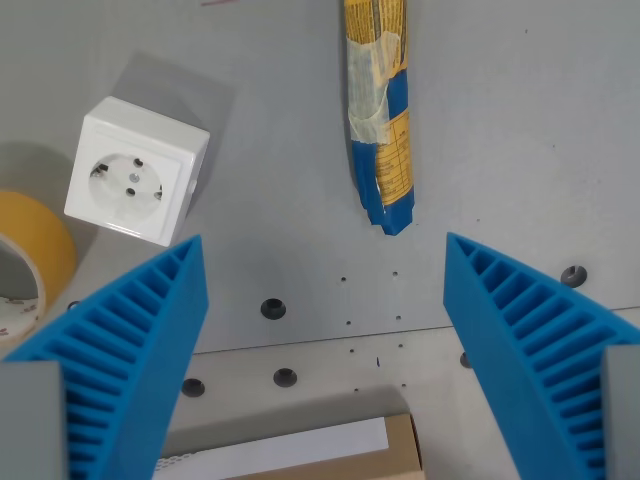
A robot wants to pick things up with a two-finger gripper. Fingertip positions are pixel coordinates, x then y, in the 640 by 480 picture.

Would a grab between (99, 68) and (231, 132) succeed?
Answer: No

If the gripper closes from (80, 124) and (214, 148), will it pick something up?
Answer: Yes

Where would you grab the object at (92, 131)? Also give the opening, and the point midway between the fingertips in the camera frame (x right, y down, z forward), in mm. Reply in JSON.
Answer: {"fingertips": [[69, 145], [208, 193]], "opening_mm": 84, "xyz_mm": [-110, -46, 364]}

